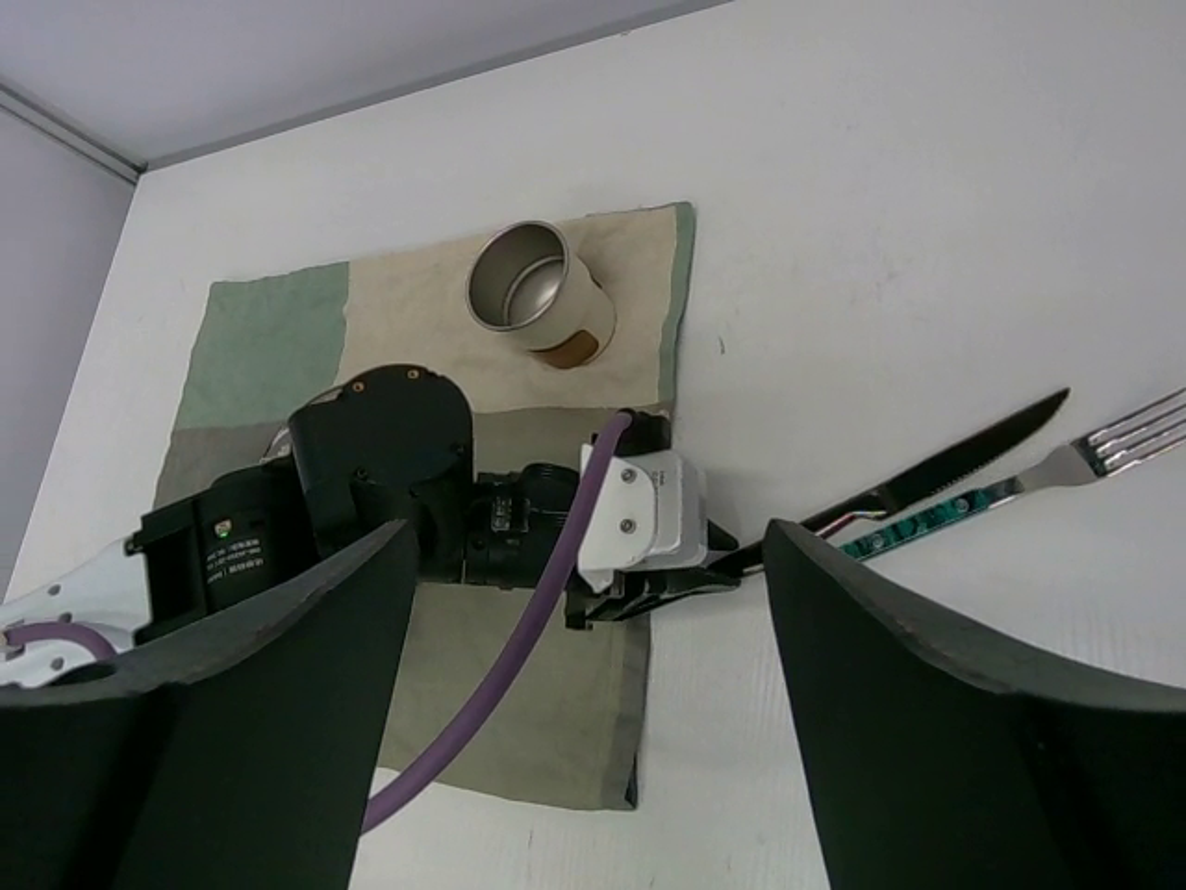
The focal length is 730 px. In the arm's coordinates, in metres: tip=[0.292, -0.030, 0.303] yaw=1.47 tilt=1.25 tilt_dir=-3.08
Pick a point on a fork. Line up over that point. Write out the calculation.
Fork: at (1151, 431)
Going straight down, the gripper lands at: (827, 639)
Error right in the image ~ 0.165 m
Error up in the image ~ 0.093 m
Image right, in the arm's axes = (cos(yaw), sin(yaw)) = (cos(1.47), sin(1.47)) = (0.101, 0.995)
Image up, in the arm's axes = (-sin(yaw), cos(yaw)) = (-0.995, 0.101)
Move = error right * image right + error up * image up = 0.165 * (0.101, 0.995) + 0.093 * (-0.995, 0.101) = (-0.076, 0.174) m
Target = tip + move = (0.292, -0.030) + (-0.076, 0.174) = (0.216, 0.144) m
Distance to move = sqrt((-0.076)**2 + 0.174**2) = 0.190 m
Lined up to begin with (within 0.02 m)? 0.190 >= 0.02, so no
